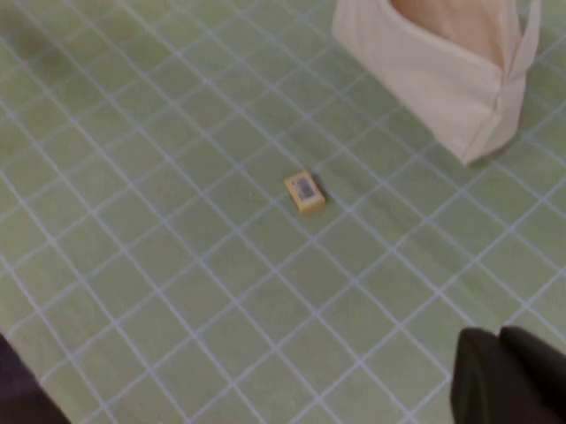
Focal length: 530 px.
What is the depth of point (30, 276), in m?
0.440
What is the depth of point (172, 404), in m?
0.389
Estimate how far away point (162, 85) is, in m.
0.515
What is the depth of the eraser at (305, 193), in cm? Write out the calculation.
True size ≈ 3.6 cm
Opposite edges: (295, 175), (315, 211)
Apparent size = √((315 − 295)² + (211 − 175)²) = 41 px
Depth = focal length × true size ÷ apparent size = 530 × 3.6 ÷ 41 = 46.5 cm
